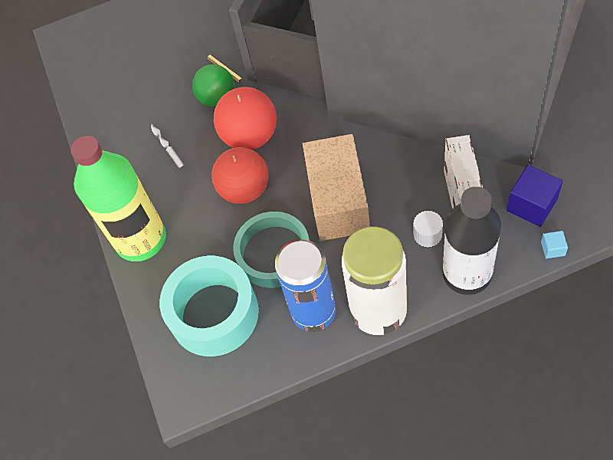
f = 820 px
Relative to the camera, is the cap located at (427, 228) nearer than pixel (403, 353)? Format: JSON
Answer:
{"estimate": true}
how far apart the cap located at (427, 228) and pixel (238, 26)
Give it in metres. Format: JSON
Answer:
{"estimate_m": 0.348}
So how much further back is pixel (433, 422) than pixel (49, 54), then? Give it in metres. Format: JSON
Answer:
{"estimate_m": 0.399}
